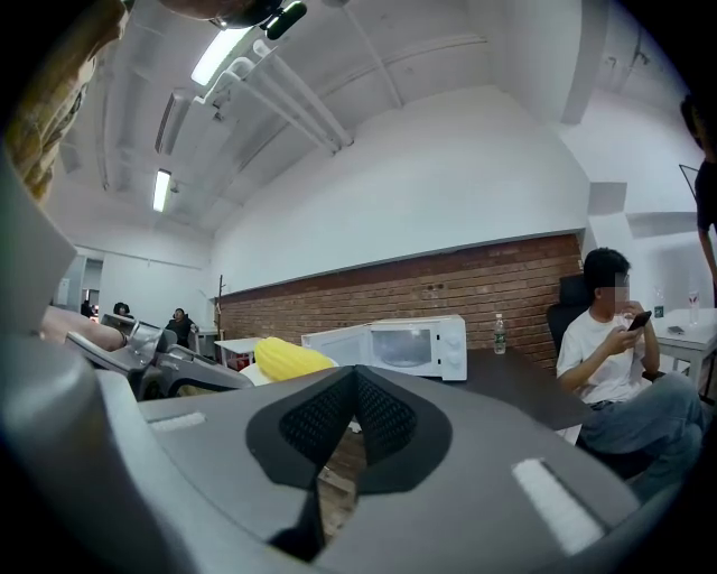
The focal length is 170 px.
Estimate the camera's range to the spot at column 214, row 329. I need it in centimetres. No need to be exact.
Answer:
The depth is 299 centimetres.
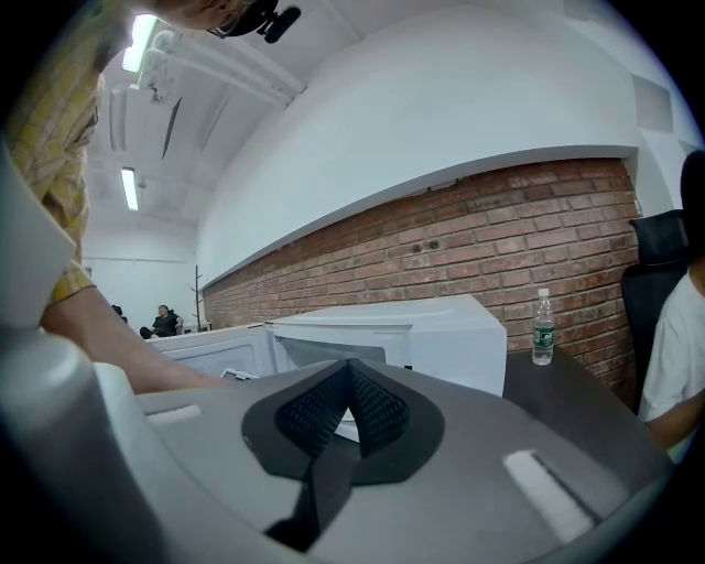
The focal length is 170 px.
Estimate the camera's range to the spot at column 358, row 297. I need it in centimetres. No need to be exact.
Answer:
The depth is 79 centimetres.
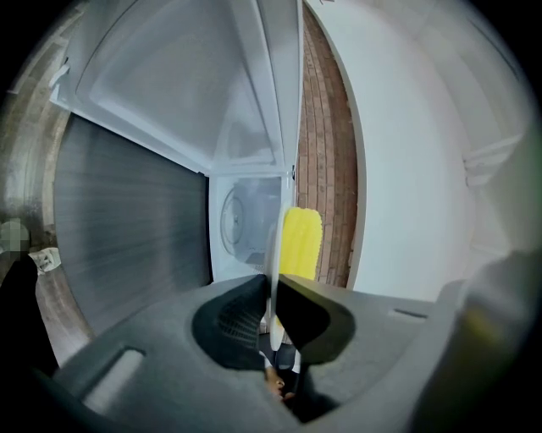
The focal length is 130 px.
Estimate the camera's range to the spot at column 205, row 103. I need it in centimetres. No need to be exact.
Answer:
The depth is 9 centimetres.
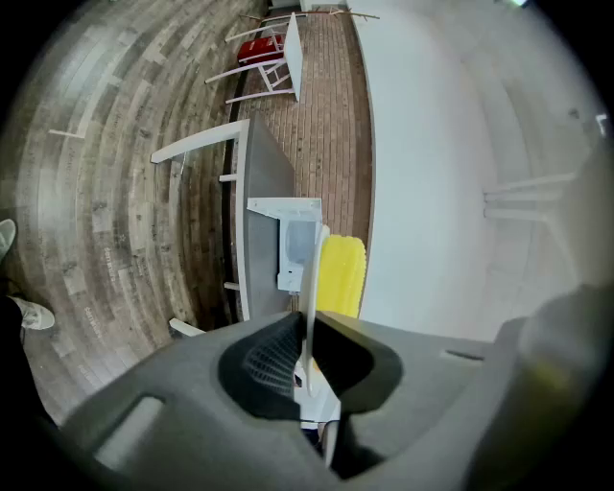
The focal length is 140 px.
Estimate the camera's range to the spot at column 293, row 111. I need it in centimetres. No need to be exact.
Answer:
The depth is 109 centimetres.
